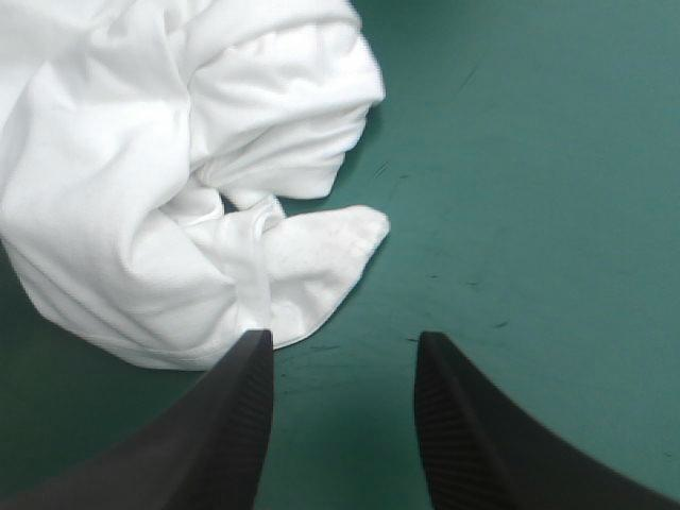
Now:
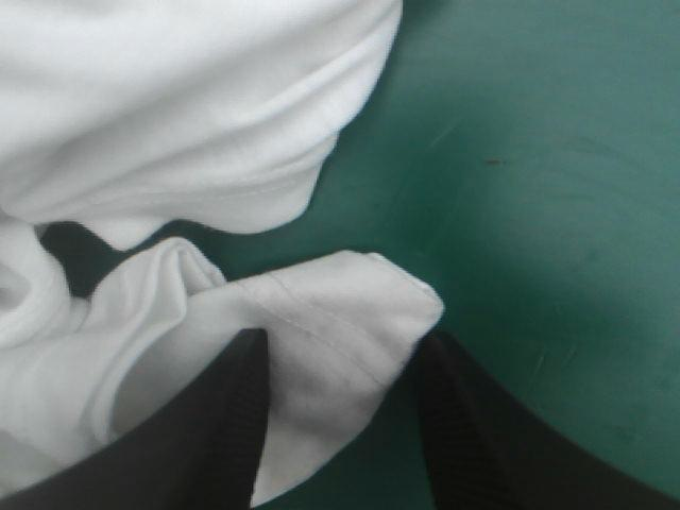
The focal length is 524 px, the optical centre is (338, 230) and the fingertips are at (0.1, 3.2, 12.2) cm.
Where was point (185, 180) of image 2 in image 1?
[289, 160]
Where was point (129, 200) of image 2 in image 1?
[262, 173]
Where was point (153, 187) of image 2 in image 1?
[275, 165]
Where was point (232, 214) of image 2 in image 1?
[302, 182]
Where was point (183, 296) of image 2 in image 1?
[277, 219]
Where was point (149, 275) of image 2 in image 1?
[263, 209]
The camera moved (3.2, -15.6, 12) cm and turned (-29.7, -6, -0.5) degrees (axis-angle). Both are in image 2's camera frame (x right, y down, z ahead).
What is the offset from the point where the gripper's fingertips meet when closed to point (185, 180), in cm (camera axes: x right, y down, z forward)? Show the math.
Match in image 1: (289, 160)
Lens distortion: small
Without the rotation = (289, 160) rotated by (29.7, 6, 0.5) degrees = (342, -169)
Shift in y = -169 - 180 = -349 px
Pixels from centre = -169 - 230 = -399 px
Depth = (focal length × move down - pixels from centre × move ahead) / shift = (524 × (-15.6) - (-399) × 12) / (-349) = (-8174.4 - (-4788)) / (-349) = -3386.4 / (-349) = 9.7 cm
Right of the camera = (x - centre x) × depth / focal length = (185 - 338) × 9.7 / 524 = -2.8 cm
Down from the camera = (y - centre y) × depth / focal length = (180 - 230) × 9.7 / 524 = -0.9 cm
From the fingertips = (right, down, depth) - fingertips = (-2.8, -0.9, 9.7) - (0.1, 3.2, 12.2) = (-2.9, -4.1, -2.5) cm
Between the fingers? no
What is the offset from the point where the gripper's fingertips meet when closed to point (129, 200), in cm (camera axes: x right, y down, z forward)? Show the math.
Match in image 1: (262, 173)
Lens distortion: small
Without the rotation = (262, 173) rotated by (29.7, 6, 0.5) degrees = (310, -148)
Shift in y = -148 - 200 = -348 px
Pixels from centre = -148 - 230 = -378 px
Depth = (focal length × move down - pixels from centre × move ahead) / shift = (524 × (-15.6) - (-378) × 12) / (-348) = (-8174.4 - (-4536)) / (-348) = -3638.4 / (-348) = 10.5 cm
Right of the camera = (x - centre x) × depth / focal length = (129 - 338) × 10.5 / 524 = -4.2 cm
Down from the camera = (y - centre y) × depth / focal length = (200 - 230) × 10.5 / 524 = -0.6 cm
From the fingertips = (right, down, depth) - fingertips = (-4.2, -0.6, 10.5) - (0.1, 3.2, 12.2) = (-4.3, -3.8, -1.7) cm
Between the fingers? no
